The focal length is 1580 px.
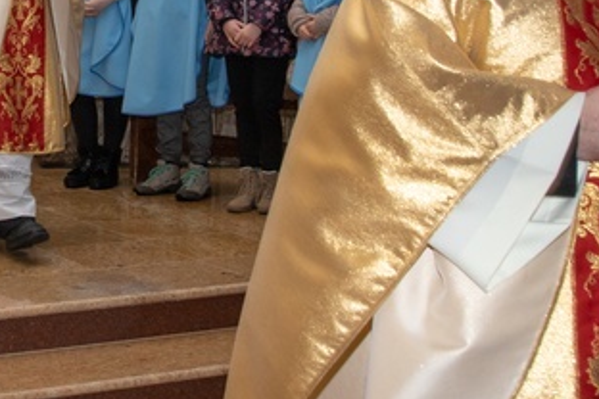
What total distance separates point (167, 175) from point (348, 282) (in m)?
4.69

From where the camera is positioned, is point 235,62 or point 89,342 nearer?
point 89,342

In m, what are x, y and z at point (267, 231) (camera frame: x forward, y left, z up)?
(3.06, 0.06, -0.06)

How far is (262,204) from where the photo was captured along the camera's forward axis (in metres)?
7.02

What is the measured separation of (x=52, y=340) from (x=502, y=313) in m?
2.63

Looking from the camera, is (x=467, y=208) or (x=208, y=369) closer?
(x=467, y=208)

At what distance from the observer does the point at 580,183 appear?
2.83 m

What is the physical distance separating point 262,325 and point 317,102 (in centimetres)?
44

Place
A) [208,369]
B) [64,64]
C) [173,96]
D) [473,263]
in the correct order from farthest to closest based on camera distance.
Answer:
[173,96] → [64,64] → [208,369] → [473,263]

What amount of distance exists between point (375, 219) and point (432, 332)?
226 millimetres

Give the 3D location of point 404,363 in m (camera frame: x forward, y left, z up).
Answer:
(2.81, -0.19, -0.29)

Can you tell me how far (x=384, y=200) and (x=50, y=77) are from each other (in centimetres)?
340

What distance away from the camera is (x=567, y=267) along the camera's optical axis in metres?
2.88

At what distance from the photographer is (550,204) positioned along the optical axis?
2.82m

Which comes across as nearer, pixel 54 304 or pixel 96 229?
pixel 54 304

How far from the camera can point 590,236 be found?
290 cm

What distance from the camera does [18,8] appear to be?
5.95m

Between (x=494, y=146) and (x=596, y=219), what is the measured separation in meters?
0.31

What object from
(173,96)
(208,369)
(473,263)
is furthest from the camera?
(173,96)

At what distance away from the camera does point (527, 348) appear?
282 cm

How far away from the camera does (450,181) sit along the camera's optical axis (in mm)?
2764

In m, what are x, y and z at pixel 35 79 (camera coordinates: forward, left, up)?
(5.96, 1.00, 0.45)

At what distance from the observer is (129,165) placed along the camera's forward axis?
809 cm
